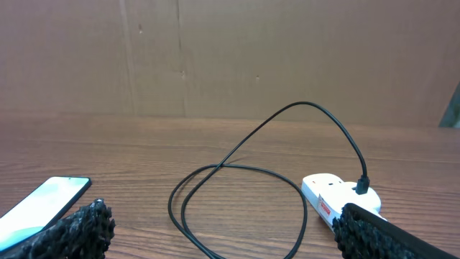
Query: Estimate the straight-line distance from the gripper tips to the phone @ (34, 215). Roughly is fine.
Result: 36 cm
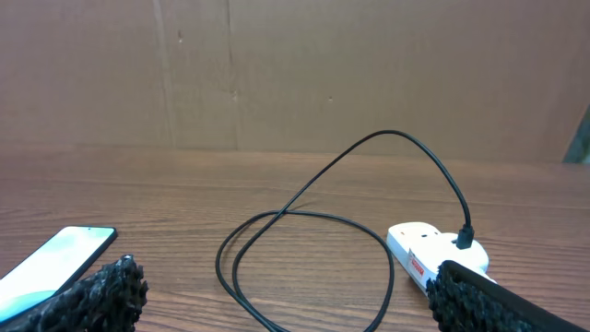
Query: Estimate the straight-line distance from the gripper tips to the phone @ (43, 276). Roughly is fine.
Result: 36 cm
